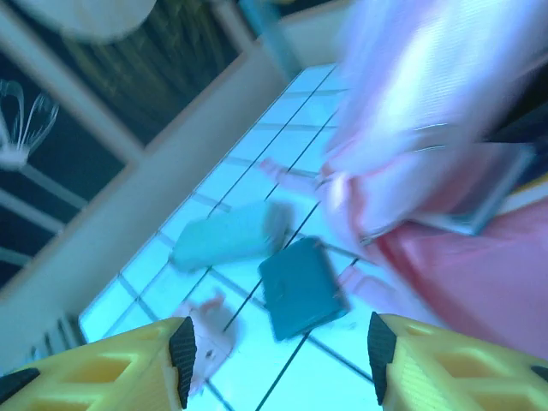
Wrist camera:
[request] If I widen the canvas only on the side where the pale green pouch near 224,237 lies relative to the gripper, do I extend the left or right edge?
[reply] left
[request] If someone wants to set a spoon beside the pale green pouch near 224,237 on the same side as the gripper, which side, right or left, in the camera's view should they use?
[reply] right
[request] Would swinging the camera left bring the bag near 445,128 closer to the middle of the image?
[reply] no
